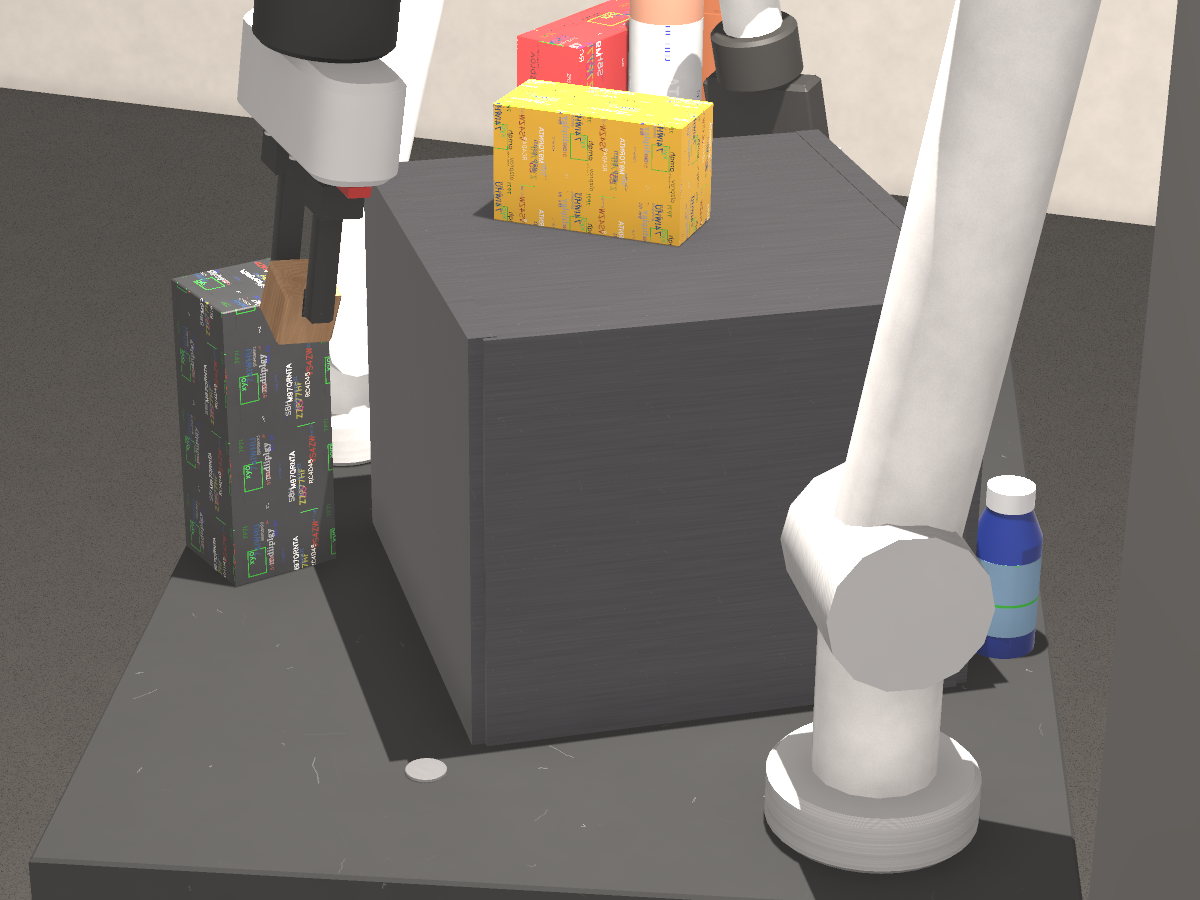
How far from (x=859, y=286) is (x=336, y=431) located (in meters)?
0.504

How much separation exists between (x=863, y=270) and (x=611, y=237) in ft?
0.515

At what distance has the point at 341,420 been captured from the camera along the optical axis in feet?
6.478

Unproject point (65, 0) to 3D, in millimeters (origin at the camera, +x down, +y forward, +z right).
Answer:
(-920, 5677, -1094)

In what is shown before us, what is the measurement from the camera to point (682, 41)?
87.55 inches

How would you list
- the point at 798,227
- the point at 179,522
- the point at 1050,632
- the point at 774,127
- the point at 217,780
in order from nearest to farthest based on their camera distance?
the point at 217,780
the point at 798,227
the point at 774,127
the point at 1050,632
the point at 179,522

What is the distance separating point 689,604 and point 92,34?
14.131ft

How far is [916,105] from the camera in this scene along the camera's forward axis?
5.165m

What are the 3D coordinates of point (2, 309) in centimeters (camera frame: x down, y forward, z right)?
(-23.6, 466.7, -100.6)

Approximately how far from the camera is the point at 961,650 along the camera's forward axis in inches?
57.89

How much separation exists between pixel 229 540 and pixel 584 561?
310 mm

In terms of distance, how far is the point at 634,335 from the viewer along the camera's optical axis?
1549mm

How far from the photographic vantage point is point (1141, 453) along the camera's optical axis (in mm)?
2526

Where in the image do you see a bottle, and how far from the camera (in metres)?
[1011, 564], 1.709 metres

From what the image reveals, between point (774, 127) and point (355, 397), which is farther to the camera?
point (774, 127)

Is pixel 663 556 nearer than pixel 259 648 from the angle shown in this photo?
Yes

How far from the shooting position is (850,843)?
59.19 inches

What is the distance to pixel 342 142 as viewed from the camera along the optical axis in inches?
50.17
